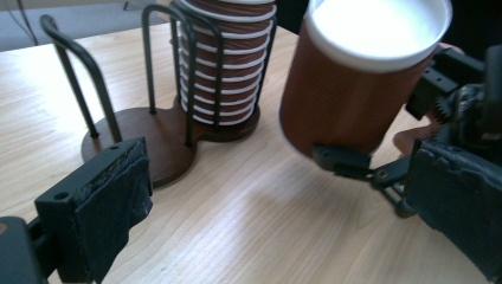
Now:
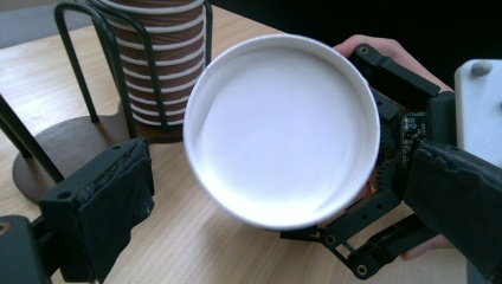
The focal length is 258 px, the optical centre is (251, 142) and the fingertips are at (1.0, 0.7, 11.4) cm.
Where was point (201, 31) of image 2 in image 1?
[265, 42]
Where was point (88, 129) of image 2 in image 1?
[144, 120]
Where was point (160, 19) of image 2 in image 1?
[235, 26]
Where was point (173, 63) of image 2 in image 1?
[237, 67]
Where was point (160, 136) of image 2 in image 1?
[210, 134]
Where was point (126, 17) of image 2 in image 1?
[207, 21]
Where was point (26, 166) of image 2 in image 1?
[93, 144]
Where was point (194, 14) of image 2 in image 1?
[264, 25]
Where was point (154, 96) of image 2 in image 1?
[214, 96]
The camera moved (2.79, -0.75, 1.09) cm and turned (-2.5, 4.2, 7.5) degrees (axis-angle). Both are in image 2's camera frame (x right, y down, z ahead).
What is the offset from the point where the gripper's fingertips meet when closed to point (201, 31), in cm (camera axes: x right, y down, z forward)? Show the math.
Match in image 1: (265, 42)
Lens distortion: small
Corrected for the turn = (265, 42) rotated by (2.5, -4.2, -7.5) degrees = (232, 29)
Parallax in x = 232 - 201 = 31 px
Pixels from centre = 232 - 251 = -19 px
Depth = (focal length * move right - pixels from centre * move ahead) / parallax = (258 * 2.79 - (-19) * 1.09) / 31 = (719.82 - (-20.71)) / 31 = 740.53 / 31 = 23.9 cm
Right of the camera = (x - centre x) * depth / focal length = (201 - 251) * 23.9 / 258 = -4.6 cm
Down from the camera = (y - centre y) * depth / focal length = (31 - 142) * 23.9 / 258 = -10.3 cm
From the fingertips = (right, down, depth) - fingertips = (-4.6, -10.3, 23.9) - (1.0, 0.7, 11.4) = (-5.6, -11.0, 12.5) cm
Would the fingertips close on that exact spot? no
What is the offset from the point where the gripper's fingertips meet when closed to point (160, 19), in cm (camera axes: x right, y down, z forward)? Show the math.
Match in image 1: (235, 26)
Lens distortion: small
Corrected for the turn = (235, 26) rotated by (2.5, -4.2, -7.5) degrees = (199, 15)
Parallax in x = 199 - 160 = 39 px
Pixels from centre = 199 - 251 = -52 px
Depth = (focal length * move right - pixels from centre * move ahead) / parallax = (258 * 2.79 - (-52) * 1.09) / 39 = (719.82 - (-56.68)) / 39 = 776.5 / 39 = 19.9 cm
Right of the camera = (x - centre x) * depth / focal length = (160 - 251) * 19.9 / 258 = -7.0 cm
Down from the camera = (y - centre y) * depth / focal length = (19 - 142) * 19.9 / 258 = -9.5 cm
From the fingertips = (right, down, depth) - fingertips = (-7.0, -9.5, 19.9) - (1.0, 0.7, 11.4) = (-8.0, -10.2, 8.5) cm
Would the fingertips close on that exact spot? no
